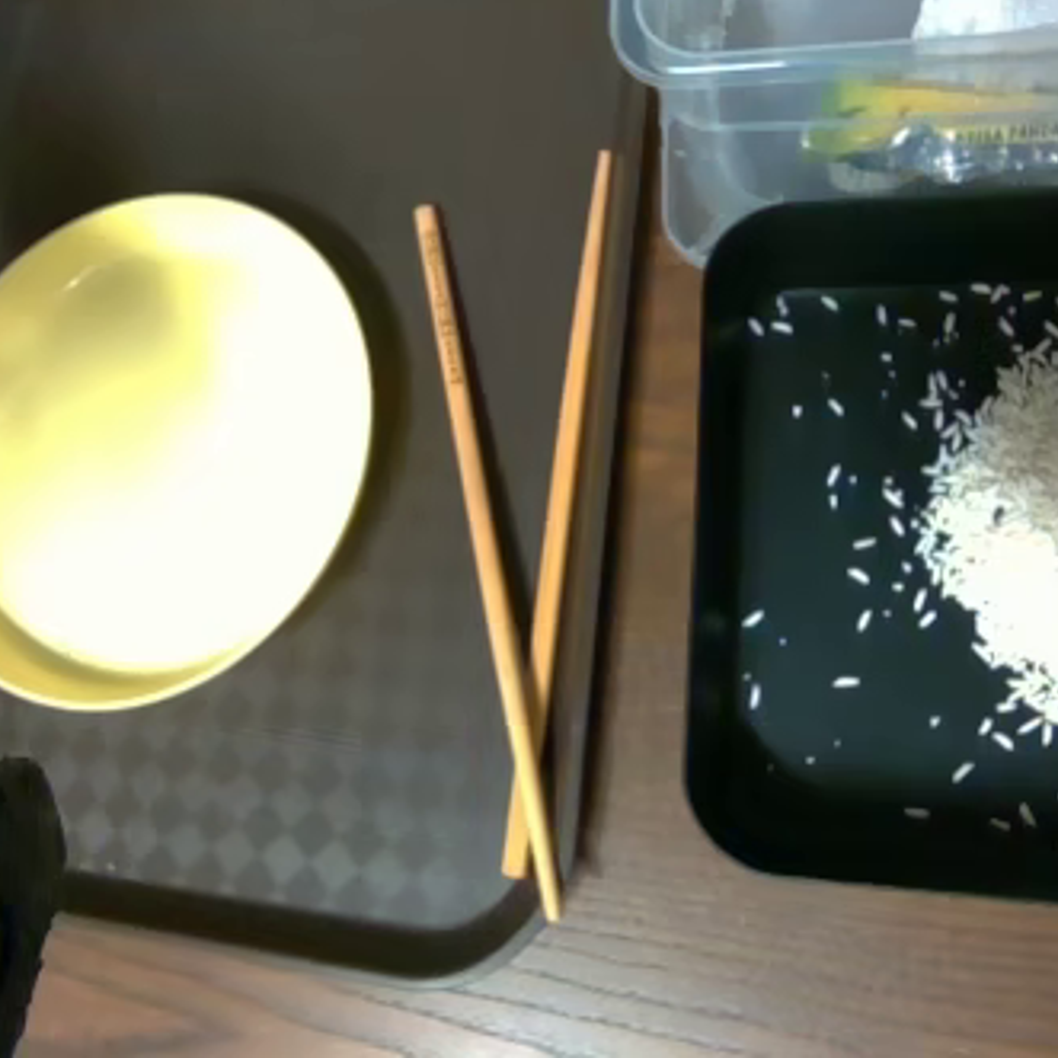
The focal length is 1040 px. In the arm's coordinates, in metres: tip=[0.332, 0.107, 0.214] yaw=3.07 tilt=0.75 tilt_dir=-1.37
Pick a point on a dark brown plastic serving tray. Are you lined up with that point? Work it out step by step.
Dark brown plastic serving tray: pixel (327, 65)
Spot straight below the gripper: (746, 813)
Offset right in the picture ≈ -0.148 m
Offset up in the picture ≈ 0.276 m
Picture right, in the arm's axes = (cos(yaw), sin(yaw)) = (cos(3.07), sin(3.07)) = (-0.997, 0.072)
Picture up, in the arm's axes = (-sin(yaw), cos(yaw)) = (-0.072, -0.997)
Move = offset right * picture right + offset up * picture up = -0.148 * (-0.997, 0.072) + 0.276 * (-0.072, -0.997) = (0.128, -0.286) m
Goal = tip + move = (0.332, 0.107) + (0.128, -0.286) = (0.460, -0.179) m
Length of the move = sqrt(0.128^2 + (-0.286)^2) = 0.313 m
Lined up (within 0.02 m)? 0.313 >= 0.02, so no
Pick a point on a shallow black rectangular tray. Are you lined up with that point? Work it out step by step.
Shallow black rectangular tray: pixel (816, 759)
Spot straight below the gripper: (746, 813)
Offset right in the picture ≈ 0.021 m
Offset up in the picture ≈ 0.016 m
Picture right, in the arm's axes = (cos(yaw), sin(yaw)) = (cos(3.07), sin(3.07)) = (-0.997, 0.072)
Picture up, in the arm's axes = (-sin(yaw), cos(yaw)) = (-0.072, -0.997)
Move = offset right * picture right + offset up * picture up = 0.021 * (-0.997, 0.072) + 0.016 * (-0.072, -0.997) = (-0.022, -0.014) m
Goal = tip + move = (0.332, 0.107) + (-0.022, -0.014) = (0.310, 0.093) m
Length of the move = sqrt((-0.022)^2 + (-0.014)^2) = 0.026 m
Lined up (within 0.02 m)? 0.026 >= 0.02, so no
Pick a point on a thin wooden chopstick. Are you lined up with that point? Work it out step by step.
Thin wooden chopstick: pixel (506, 644)
Spot straight below the gripper: (746, 813)
Offset right in the picture ≈ -0.071 m
Offset up in the picture ≈ 0.050 m
Picture right, in the arm's axes = (cos(yaw), sin(yaw)) = (cos(3.07), sin(3.07)) = (-0.997, 0.072)
Picture up, in the arm's axes = (-sin(yaw), cos(yaw)) = (-0.072, -0.997)
Move = offset right * picture right + offset up * picture up = -0.071 * (-0.997, 0.072) + 0.050 * (-0.072, -0.997) = (0.067, -0.055) m
Goal = tip + move = (0.332, 0.107) + (0.067, -0.055) = (0.399, 0.052) m
Length of the move = sqrt(0.067^2 + (-0.055)^2) = 0.087 m
Lined up (within 0.02 m)? 0.087 >= 0.02, so no
